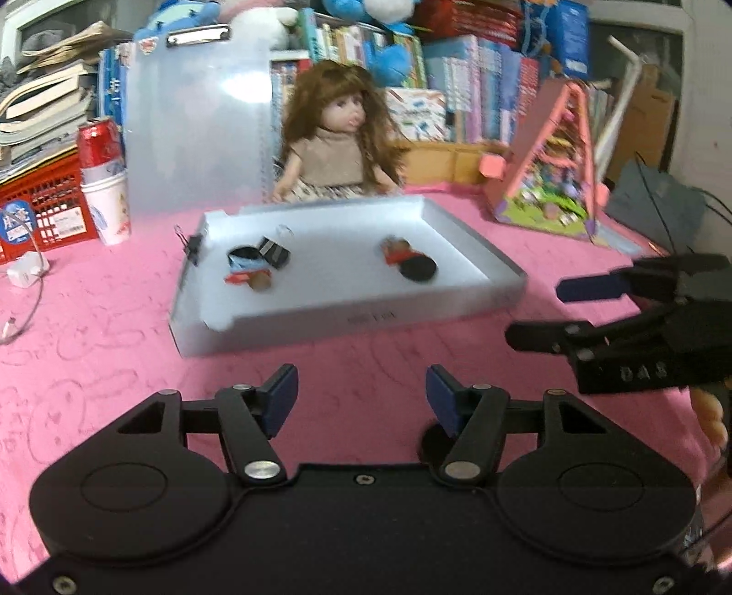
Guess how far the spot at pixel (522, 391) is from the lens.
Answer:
The spot at pixel (522, 391) sits 21.9 cm from the camera.
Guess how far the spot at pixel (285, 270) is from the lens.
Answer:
The spot at pixel (285, 270) sits 33.7 cm from the camera.
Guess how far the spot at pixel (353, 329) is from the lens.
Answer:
The spot at pixel (353, 329) sits 25.6 cm from the camera.
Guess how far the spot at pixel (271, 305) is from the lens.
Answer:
The spot at pixel (271, 305) sits 28.9 cm from the camera.
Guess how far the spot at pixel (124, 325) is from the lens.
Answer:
The spot at pixel (124, 325) sits 25.2 cm from the camera.
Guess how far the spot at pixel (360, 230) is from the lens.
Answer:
The spot at pixel (360, 230) sits 42.2 cm from the camera.
